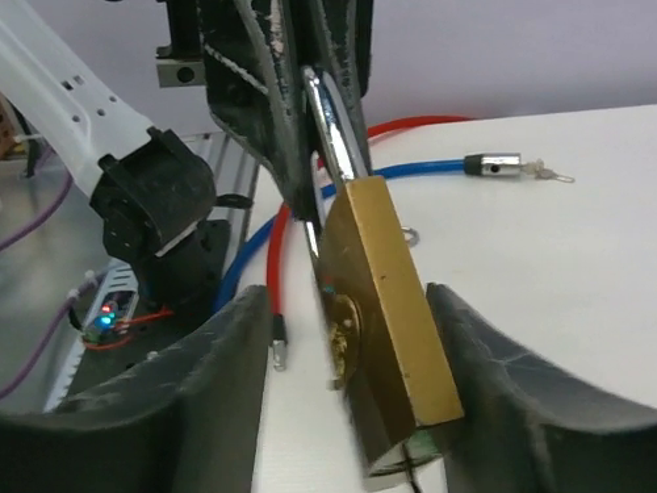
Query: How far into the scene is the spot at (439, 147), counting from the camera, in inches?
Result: 26.9
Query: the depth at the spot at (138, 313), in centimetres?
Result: 50.4
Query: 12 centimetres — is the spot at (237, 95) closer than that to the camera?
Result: No.
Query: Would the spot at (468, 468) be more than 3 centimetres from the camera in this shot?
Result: Yes.
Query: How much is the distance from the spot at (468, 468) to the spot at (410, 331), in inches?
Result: 1.2
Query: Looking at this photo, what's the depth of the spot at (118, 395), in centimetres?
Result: 8.0
